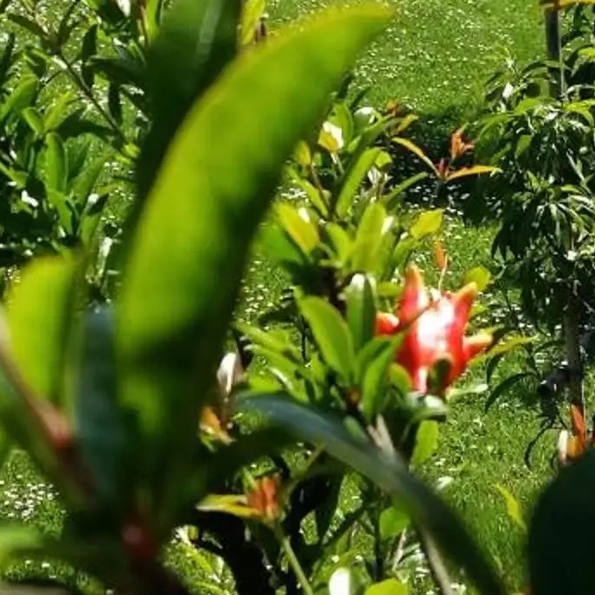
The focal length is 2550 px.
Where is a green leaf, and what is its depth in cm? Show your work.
Location: (219, 223)
Endpoints: (156, 493), (311, 15)
Size in the image = √((311 - 156)² + (493 - 15)²) = 503 px
Real size ≈ 5.8 cm
Depth = focal length · real size / size in the image = 2550 · 5.8 / 503 = 29.4 cm
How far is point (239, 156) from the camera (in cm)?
29.4
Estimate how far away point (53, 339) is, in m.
0.297
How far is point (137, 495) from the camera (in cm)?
29.6
